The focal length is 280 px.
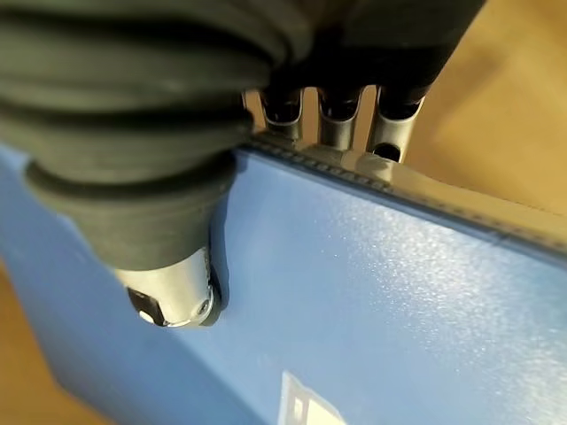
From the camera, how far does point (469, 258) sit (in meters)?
0.065

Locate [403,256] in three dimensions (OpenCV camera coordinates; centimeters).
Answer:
(3.4, 0.8, 7.1)

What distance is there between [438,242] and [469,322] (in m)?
0.024

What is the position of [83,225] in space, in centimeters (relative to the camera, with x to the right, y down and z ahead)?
(-4.3, 0.0, 6.5)

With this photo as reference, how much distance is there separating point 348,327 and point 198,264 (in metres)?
0.051

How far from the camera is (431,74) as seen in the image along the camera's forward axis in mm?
81

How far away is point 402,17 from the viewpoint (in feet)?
0.198

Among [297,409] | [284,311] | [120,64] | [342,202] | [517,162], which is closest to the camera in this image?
[120,64]

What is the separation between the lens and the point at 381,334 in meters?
0.085

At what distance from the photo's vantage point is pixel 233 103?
6.5 cm

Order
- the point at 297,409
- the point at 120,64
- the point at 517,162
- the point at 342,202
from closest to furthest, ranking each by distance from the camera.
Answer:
the point at 120,64 < the point at 342,202 < the point at 297,409 < the point at 517,162

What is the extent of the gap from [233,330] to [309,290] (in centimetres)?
4.4

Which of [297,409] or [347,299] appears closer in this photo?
[347,299]

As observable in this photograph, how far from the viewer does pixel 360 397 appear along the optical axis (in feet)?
0.323

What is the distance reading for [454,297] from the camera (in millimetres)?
70

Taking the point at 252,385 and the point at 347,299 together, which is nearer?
the point at 347,299

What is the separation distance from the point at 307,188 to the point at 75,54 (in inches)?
2.05

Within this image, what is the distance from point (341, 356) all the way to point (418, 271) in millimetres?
44

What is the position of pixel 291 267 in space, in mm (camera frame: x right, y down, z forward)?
(7, 13, 88)

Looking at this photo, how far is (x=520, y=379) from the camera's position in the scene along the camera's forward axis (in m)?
0.071

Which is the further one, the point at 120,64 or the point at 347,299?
the point at 347,299

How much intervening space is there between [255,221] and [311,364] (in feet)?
0.195

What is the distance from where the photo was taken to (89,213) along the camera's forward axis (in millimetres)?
60
